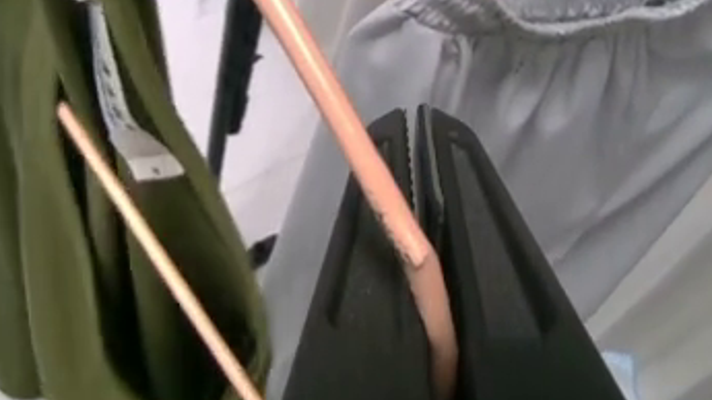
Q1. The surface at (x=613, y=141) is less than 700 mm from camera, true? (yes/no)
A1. Yes.

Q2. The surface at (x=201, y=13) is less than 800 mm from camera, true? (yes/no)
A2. No.

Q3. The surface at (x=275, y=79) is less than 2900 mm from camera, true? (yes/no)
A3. Yes.

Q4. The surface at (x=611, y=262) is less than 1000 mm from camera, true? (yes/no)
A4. Yes.

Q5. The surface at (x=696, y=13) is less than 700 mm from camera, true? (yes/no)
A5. Yes.

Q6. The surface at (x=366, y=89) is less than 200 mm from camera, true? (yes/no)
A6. No.

